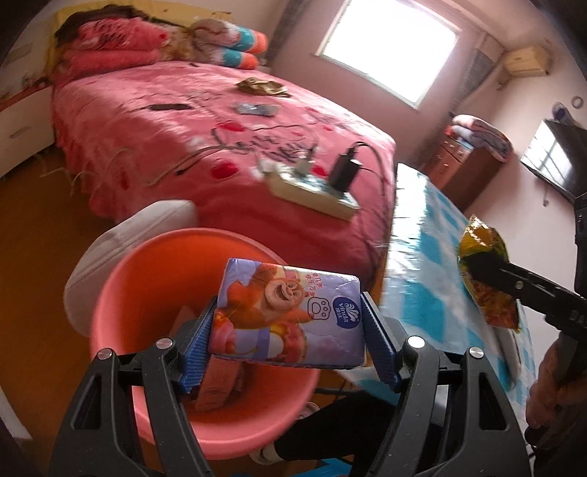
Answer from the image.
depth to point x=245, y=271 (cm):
11
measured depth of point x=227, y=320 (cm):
9
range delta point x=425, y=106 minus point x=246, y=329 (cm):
185
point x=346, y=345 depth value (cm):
9
